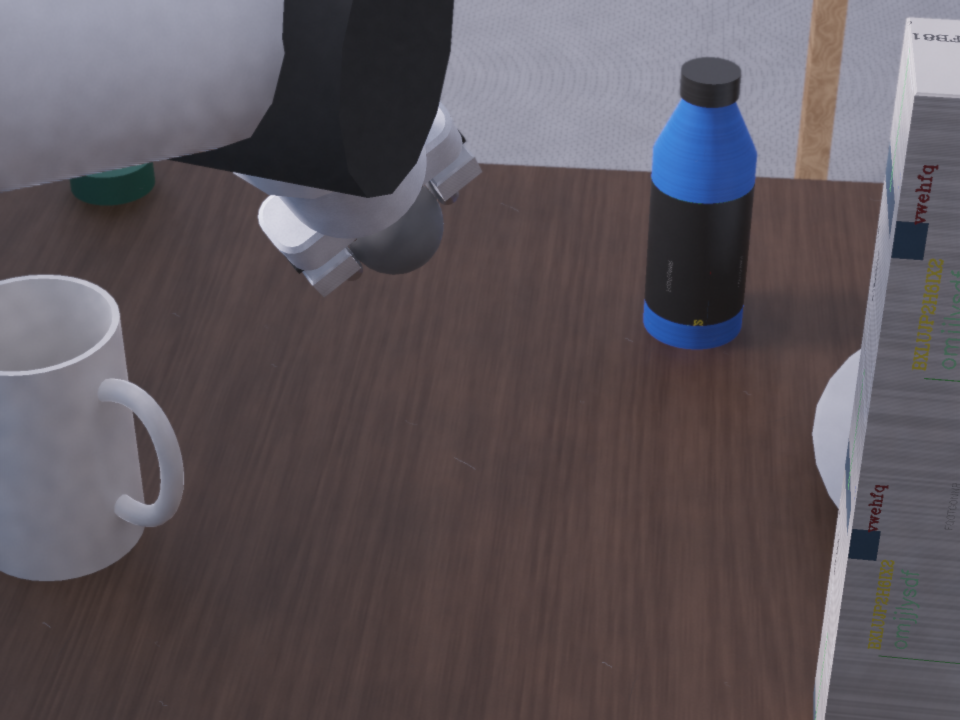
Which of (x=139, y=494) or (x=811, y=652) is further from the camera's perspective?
(x=139, y=494)

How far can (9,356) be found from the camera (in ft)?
2.870

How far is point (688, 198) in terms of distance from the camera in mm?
959

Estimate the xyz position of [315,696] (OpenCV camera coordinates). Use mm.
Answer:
(-69, 141, 803)

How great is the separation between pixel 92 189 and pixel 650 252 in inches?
13.64

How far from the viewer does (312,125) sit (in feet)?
1.844

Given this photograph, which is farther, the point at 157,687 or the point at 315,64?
the point at 157,687

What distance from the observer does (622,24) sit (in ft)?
9.921

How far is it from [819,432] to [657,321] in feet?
0.432

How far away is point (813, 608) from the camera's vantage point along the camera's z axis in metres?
0.846

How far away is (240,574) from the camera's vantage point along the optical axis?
2.839 feet

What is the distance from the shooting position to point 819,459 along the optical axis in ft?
2.942

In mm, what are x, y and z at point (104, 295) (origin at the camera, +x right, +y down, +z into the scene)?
(-166, -29, 846)

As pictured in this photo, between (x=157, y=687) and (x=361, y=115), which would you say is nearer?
(x=361, y=115)

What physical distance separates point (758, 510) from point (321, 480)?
0.686ft

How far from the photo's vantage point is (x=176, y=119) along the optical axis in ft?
1.692

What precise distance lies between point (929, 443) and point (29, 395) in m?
0.374
